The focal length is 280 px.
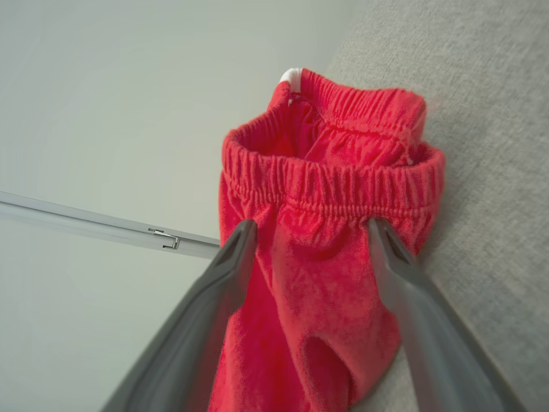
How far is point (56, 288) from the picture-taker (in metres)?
0.74

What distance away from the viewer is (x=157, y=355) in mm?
62

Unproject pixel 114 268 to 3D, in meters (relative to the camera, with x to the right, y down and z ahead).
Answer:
(-0.396, 0.155, 0.742)

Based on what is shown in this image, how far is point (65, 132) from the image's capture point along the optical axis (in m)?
0.56

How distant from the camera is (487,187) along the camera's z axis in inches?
3.41

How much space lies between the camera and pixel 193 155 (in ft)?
2.04

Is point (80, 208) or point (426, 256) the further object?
point (80, 208)

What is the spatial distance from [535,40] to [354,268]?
101 millimetres

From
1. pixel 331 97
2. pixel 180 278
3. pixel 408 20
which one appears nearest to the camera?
pixel 331 97

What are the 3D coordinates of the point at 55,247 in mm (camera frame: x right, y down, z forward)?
(-499, 95, 684)

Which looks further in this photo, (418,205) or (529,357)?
(418,205)

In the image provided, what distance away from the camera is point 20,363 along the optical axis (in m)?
0.86

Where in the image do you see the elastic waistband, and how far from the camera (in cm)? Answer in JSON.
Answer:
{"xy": [332, 188], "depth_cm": 9.8}

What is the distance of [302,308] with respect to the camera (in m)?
0.11

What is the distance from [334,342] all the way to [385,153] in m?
0.07

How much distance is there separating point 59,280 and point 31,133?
0.37 meters

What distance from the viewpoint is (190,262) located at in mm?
770

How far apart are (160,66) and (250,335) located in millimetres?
537
